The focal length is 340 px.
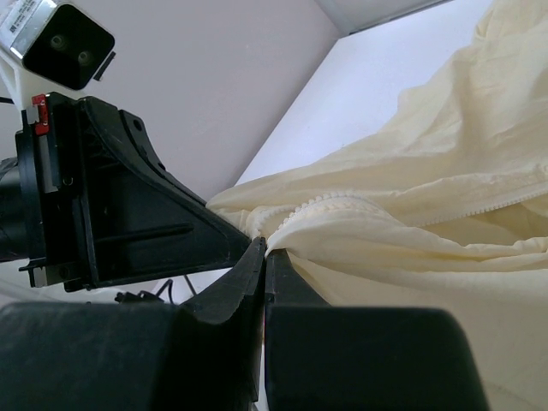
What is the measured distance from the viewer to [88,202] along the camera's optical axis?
0.550 ft

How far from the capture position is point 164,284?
762 mm

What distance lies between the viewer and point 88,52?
19.6 centimetres

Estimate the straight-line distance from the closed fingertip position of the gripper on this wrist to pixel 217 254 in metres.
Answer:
0.037

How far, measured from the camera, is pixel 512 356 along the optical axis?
20.4 centimetres

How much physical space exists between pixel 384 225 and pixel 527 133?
207 millimetres

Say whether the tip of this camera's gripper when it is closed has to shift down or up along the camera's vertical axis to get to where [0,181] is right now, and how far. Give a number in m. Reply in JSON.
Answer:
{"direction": "up", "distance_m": 0.031}

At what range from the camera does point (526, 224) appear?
0.848 feet

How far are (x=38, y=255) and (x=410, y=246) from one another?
18.1 centimetres

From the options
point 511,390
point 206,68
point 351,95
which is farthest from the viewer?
point 206,68

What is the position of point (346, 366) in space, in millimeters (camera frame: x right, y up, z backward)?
(6, -15, -30)

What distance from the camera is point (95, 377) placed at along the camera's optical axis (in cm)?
3.0

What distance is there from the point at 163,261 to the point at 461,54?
0.354m

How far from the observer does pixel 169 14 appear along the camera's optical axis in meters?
0.704

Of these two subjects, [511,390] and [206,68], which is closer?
[511,390]

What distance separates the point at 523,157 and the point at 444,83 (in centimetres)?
11.2

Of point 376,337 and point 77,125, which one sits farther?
point 77,125

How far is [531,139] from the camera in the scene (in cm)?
27.6

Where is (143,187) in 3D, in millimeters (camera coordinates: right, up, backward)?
(-71, 8, -173)

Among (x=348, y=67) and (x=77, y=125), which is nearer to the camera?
(x=77, y=125)

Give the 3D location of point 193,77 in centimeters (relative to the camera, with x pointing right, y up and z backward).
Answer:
(-20.0, 28.3, -75.5)

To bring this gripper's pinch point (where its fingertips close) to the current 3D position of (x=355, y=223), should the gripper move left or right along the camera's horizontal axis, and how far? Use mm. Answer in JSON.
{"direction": "right", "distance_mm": 39}

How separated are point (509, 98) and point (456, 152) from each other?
0.067 m

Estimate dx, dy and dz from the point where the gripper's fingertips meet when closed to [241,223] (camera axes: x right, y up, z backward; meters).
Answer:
(-0.016, 0.008, -0.036)

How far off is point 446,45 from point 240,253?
531 mm

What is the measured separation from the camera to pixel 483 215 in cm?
27.2

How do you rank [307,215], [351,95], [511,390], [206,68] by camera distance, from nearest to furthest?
1. [307,215]
2. [511,390]
3. [351,95]
4. [206,68]
